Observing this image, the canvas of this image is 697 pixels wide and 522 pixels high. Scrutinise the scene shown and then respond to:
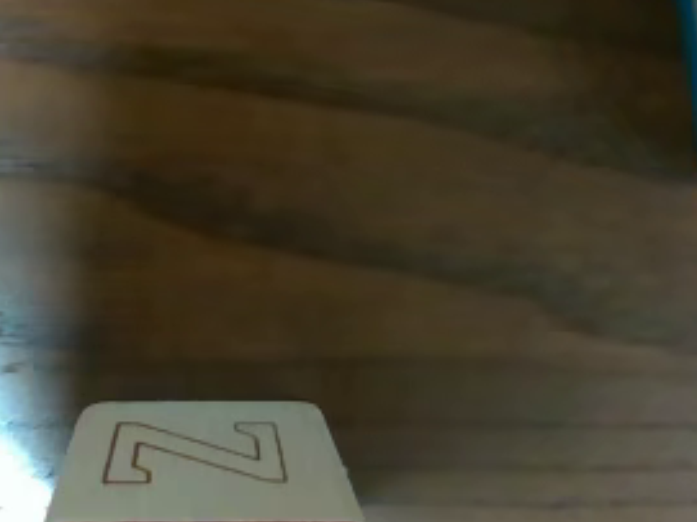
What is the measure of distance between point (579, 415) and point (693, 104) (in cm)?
4.0

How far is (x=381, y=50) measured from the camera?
98 mm

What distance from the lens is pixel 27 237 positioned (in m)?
0.09

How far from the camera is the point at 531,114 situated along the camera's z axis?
4.05 inches

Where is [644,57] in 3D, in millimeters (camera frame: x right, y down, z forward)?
(33, -23, 104)

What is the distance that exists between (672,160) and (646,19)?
0.02m

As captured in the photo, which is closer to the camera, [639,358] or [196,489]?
[196,489]

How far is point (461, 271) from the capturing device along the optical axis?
105 millimetres

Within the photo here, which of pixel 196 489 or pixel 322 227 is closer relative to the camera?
pixel 196 489

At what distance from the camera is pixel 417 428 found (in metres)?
0.11

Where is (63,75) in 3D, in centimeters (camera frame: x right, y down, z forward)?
(-3.2, -2.1, 9.2)

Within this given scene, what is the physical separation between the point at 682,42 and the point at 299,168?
1.79 inches

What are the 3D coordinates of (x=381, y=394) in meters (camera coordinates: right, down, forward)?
(0.004, 0.017, 0.107)

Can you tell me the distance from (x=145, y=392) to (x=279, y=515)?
0.109ft

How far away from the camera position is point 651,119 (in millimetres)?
106

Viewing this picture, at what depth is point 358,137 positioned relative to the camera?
10.0cm

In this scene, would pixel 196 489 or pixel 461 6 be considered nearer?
pixel 196 489

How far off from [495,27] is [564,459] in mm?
55

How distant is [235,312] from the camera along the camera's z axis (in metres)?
0.10

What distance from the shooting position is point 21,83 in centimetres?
9.1

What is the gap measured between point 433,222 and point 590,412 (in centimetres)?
3.3
